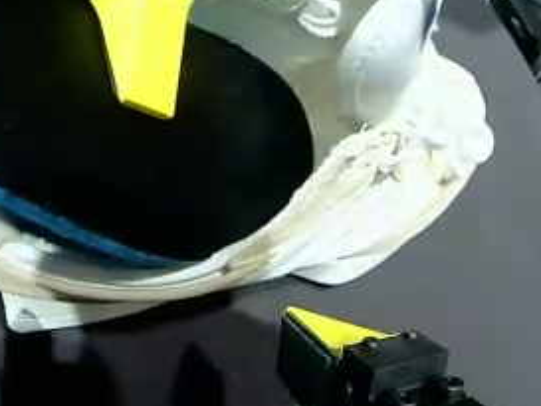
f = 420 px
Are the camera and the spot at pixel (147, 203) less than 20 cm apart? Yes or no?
yes
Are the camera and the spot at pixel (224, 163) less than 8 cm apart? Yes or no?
no
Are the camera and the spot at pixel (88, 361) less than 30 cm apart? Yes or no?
yes
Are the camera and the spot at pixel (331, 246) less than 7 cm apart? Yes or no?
no
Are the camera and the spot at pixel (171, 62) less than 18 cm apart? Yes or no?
yes
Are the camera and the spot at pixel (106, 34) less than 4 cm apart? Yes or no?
no
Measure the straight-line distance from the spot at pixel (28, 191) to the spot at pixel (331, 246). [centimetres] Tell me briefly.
roughly 12.1 cm
